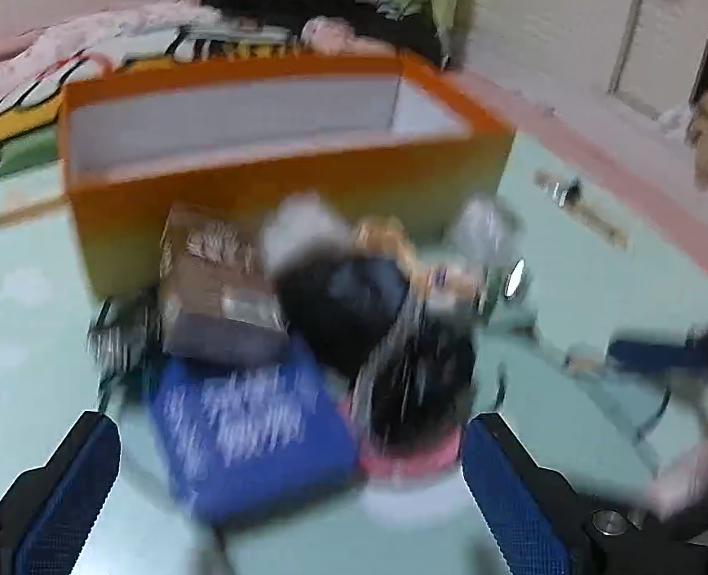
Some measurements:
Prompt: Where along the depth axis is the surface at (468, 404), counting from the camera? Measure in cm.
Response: 22.1 centimeters

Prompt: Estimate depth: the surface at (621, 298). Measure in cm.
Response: 29.3 centimeters

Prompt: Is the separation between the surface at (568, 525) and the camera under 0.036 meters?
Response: no

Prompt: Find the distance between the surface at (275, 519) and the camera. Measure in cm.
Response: 17.0 centimeters

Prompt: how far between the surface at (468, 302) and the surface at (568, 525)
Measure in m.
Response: 0.165 meters

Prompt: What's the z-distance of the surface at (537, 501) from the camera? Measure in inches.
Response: 3.1 inches

